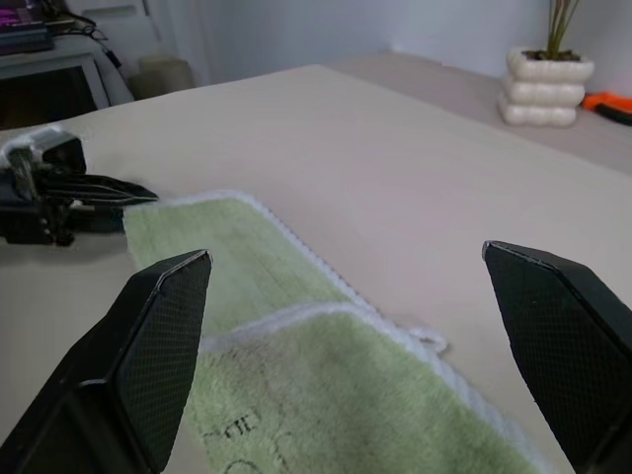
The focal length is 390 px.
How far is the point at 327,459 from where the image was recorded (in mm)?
174

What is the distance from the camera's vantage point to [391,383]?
201mm

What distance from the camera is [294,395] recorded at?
202 mm

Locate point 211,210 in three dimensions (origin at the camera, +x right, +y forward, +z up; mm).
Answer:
(-92, 355, 23)

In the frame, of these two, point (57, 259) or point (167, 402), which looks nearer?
point (167, 402)

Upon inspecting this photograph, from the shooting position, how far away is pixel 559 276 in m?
0.072

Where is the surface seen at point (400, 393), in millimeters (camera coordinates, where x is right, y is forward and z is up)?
(44, 196, -80)

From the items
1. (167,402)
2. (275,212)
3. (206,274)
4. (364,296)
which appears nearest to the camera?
(167,402)

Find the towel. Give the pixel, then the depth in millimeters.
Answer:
[326,364], 216 millimeters

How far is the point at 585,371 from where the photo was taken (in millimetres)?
64

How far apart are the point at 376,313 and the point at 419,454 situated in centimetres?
9.3

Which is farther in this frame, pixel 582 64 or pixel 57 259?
pixel 582 64

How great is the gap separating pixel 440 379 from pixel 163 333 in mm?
174

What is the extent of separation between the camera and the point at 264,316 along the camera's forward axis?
25.1 centimetres

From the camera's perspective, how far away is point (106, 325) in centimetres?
6.2

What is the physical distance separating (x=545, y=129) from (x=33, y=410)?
575 mm

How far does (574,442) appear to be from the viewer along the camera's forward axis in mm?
67

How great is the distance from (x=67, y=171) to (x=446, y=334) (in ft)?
1.005
